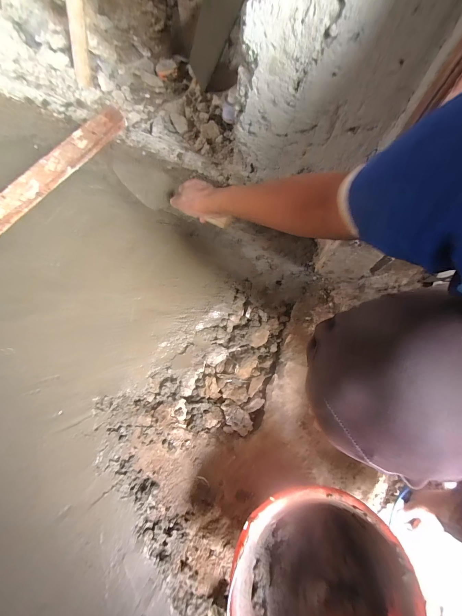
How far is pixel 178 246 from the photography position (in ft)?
2.254

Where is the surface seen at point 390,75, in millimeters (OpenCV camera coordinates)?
(239, -348, 405)

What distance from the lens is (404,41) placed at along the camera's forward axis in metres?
0.370

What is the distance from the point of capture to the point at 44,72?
82.9cm

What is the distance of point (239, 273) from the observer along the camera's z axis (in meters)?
0.673

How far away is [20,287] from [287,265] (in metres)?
0.629

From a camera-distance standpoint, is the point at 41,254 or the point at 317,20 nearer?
the point at 317,20

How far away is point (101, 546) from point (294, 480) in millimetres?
370

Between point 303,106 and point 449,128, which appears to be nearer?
point 449,128

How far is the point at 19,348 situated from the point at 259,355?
0.522 metres

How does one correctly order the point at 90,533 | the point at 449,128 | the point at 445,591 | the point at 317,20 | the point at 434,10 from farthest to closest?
the point at 445,591 > the point at 90,533 > the point at 317,20 > the point at 434,10 > the point at 449,128

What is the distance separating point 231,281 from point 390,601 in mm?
607

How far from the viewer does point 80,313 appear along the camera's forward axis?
1.984 feet

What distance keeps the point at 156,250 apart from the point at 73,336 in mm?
274

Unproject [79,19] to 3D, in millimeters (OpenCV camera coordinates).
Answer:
(-429, -818, 766)

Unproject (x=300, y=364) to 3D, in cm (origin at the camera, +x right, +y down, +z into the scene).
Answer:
(15.7, 12.6, 60.9)

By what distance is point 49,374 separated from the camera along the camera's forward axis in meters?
0.561

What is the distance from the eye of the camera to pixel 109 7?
38.61 inches

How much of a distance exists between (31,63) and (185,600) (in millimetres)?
1441

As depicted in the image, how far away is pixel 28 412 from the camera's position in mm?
539

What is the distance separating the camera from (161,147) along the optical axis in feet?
2.585

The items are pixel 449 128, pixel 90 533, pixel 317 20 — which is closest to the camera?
pixel 449 128

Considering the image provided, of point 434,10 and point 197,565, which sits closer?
point 434,10
